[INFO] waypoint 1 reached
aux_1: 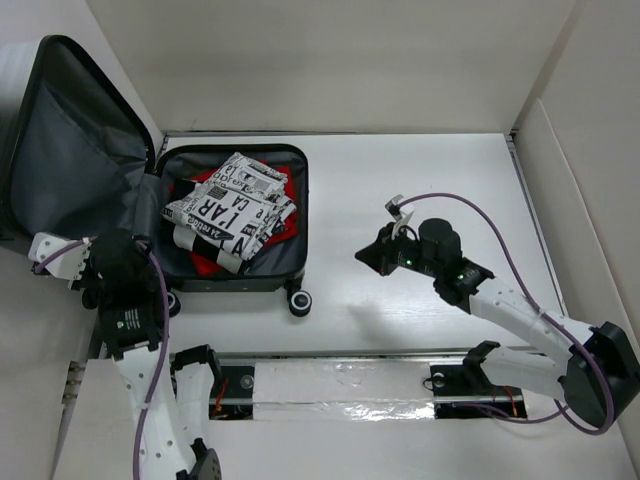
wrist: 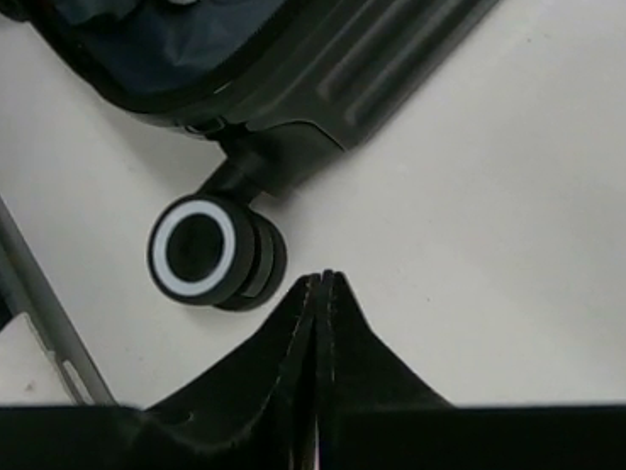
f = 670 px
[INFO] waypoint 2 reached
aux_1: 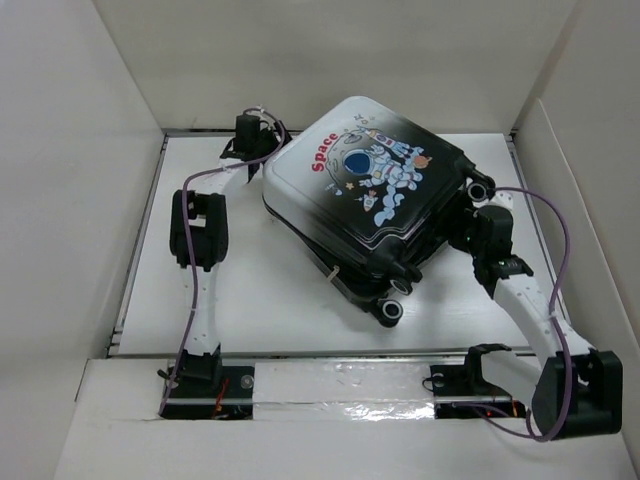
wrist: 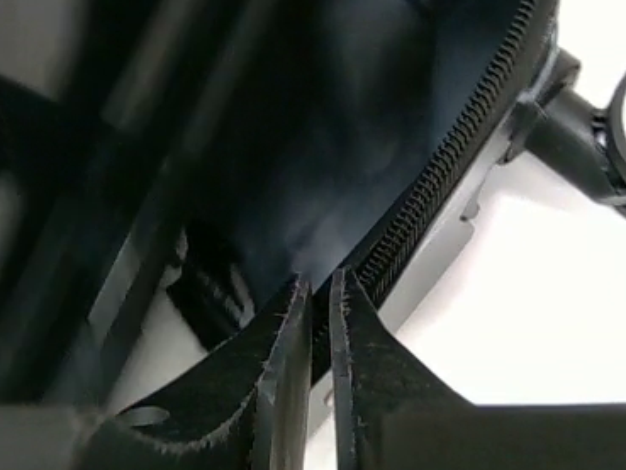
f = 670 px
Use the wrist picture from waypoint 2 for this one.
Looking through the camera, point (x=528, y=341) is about 9.6 in away.
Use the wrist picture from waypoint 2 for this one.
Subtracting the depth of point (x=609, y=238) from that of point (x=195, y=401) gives -6.1 in.
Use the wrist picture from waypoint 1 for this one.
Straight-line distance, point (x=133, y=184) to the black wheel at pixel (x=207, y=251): 5.0 in.
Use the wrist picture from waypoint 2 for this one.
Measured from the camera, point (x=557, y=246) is 9.5 in away.
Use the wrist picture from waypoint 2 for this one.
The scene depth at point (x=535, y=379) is 9.5 in.
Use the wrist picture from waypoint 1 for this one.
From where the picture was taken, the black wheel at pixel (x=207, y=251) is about 12.6 in away.
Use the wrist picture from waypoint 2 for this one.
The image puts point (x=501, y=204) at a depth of 9.9 in.
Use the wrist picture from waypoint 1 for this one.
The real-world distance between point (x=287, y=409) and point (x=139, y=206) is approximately 13.9 in.
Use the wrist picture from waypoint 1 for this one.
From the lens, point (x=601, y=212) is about 11.1 in away.
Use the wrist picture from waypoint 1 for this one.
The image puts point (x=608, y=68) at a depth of 11.6 in.
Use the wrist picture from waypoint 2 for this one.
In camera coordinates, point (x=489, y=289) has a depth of 9.8 in.
